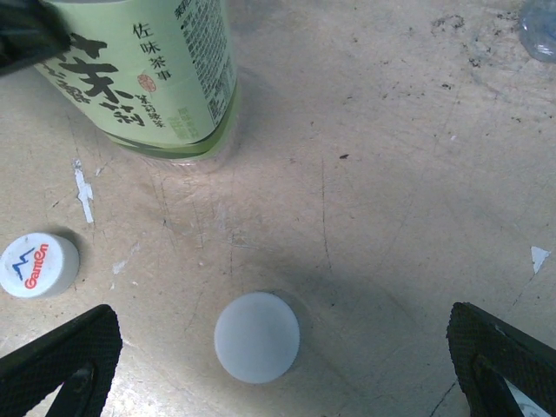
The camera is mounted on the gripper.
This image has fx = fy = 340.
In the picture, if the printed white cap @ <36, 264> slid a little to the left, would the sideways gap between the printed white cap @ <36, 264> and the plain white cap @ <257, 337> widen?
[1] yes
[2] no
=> [1]
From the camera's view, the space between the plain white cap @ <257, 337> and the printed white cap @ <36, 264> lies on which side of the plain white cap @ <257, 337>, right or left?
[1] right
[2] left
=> [2]
